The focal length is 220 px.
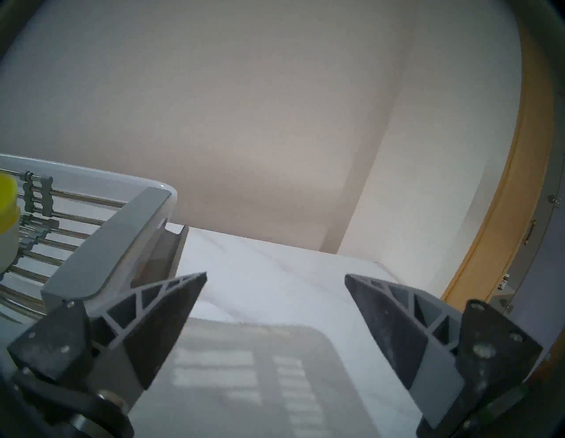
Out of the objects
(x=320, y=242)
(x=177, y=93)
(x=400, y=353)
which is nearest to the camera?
(x=400, y=353)

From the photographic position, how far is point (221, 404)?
253 millimetres

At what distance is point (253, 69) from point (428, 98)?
2.332ft

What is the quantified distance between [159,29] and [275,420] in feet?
3.81

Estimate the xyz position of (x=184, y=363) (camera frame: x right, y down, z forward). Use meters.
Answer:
(-0.144, 0.224, 0.294)

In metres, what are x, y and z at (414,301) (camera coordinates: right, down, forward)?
(0.053, 0.033, 0.077)

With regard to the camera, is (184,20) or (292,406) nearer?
(292,406)

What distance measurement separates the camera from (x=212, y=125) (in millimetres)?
847

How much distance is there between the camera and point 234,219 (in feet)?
3.34

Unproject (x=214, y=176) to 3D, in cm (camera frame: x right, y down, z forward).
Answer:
(-28.0, -17.3, 92.6)

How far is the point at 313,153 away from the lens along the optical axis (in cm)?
97.0

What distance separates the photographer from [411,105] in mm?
846

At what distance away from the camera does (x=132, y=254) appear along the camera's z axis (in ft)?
0.49

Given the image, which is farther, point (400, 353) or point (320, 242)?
point (320, 242)

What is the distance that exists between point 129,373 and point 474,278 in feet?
3.09

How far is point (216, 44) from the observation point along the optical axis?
28.78 inches

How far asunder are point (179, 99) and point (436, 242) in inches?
42.34

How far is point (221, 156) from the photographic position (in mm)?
900

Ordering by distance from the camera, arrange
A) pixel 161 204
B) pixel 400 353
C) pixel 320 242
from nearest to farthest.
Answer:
pixel 400 353 < pixel 161 204 < pixel 320 242

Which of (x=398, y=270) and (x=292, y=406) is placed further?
(x=398, y=270)

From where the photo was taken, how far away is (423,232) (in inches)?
28.43

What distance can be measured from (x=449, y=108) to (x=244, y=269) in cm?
89.3

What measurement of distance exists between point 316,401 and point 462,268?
0.70m
